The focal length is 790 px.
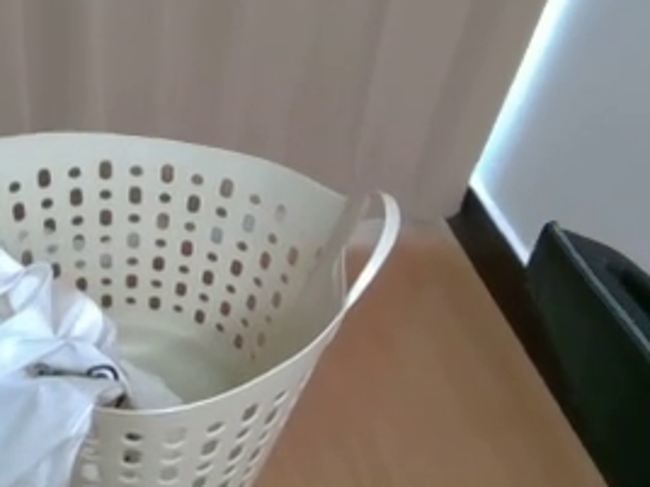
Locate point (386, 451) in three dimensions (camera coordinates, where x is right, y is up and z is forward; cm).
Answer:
(7.4, -26.1, 98.9)

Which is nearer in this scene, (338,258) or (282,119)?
(338,258)

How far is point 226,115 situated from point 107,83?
176mm

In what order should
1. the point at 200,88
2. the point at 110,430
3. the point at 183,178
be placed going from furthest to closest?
1. the point at 200,88
2. the point at 183,178
3. the point at 110,430

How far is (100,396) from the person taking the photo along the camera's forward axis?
1.914 ft

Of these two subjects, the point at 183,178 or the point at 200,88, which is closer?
the point at 183,178

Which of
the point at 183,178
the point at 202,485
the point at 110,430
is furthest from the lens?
the point at 183,178

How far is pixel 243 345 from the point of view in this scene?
0.95 m

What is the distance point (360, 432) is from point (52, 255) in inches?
17.45

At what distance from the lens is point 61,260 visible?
0.89 m

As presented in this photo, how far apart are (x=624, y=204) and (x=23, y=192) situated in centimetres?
71.8

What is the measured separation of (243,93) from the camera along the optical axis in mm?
1072

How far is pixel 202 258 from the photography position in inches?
36.58

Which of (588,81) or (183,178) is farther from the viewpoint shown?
(588,81)

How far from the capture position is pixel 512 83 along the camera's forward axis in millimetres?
1203

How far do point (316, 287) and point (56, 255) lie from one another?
30.9cm

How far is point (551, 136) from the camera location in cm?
115.7

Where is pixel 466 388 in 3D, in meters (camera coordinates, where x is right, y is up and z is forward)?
(0.188, -0.200, 1.105)

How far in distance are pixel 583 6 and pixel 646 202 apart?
278 millimetres

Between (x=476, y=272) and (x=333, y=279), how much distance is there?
583 millimetres

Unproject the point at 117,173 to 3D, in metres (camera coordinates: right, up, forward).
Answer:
(-0.232, 0.079, 0.857)

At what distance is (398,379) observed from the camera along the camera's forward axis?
1.09 metres

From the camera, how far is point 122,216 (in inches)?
35.08
